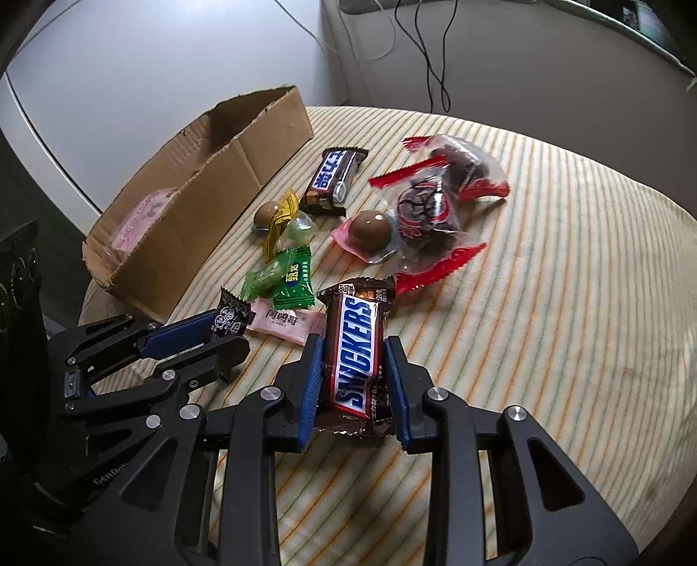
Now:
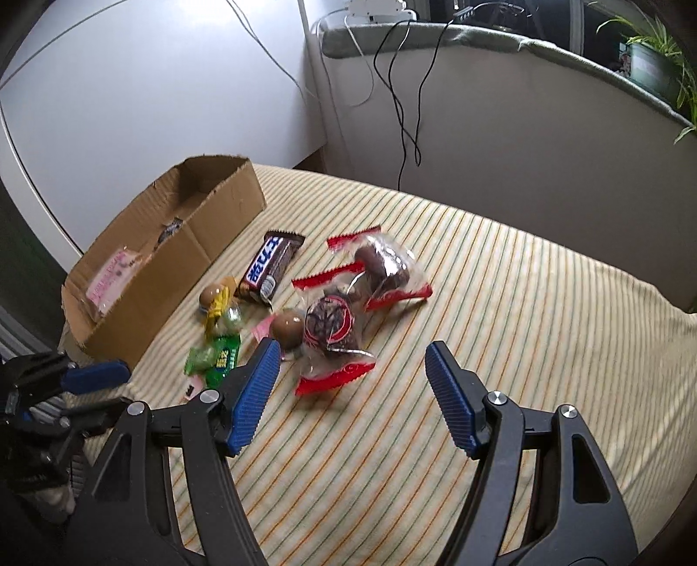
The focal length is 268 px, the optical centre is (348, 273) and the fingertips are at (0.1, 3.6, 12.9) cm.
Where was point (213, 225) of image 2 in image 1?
[263, 146]
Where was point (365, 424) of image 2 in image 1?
[475, 322]
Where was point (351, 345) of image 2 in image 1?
[454, 228]
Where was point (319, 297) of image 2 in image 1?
[408, 187]
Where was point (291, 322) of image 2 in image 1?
[373, 222]
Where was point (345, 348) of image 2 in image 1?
[451, 230]
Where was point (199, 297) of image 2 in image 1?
[253, 218]
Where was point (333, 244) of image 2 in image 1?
[408, 145]
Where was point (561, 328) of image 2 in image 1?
[625, 230]
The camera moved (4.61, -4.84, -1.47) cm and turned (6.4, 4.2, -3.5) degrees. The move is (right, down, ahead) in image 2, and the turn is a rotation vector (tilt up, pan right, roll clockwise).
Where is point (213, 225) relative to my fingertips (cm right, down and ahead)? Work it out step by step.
In image 1: (263, 146)
Lens distortion: too large to triangulate
Depth ≈ 23.3 cm
Right of the camera ≈ -13.1 cm
Down from the camera ≈ -4.6 cm
Offset = (right, down, depth) − fingertips = (-13.1, -4.6, 23.3) − (0.1, 3.6, 12.9) = (-13.2, -8.2, 10.4) cm
Is that point where the fingertips would close? no
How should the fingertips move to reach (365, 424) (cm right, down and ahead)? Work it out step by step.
In image 1: (475, 322)
Lens distortion: too large to triangulate
Depth ≈ 14.4 cm
Right of the camera ≈ 1.0 cm
Down from the camera ≈ 9.2 cm
Offset = (right, down, depth) − fingertips = (1.0, 9.2, 14.4) − (0.1, 3.6, 12.9) = (0.9, 5.6, 1.5) cm
Is that point where the fingertips would close? no
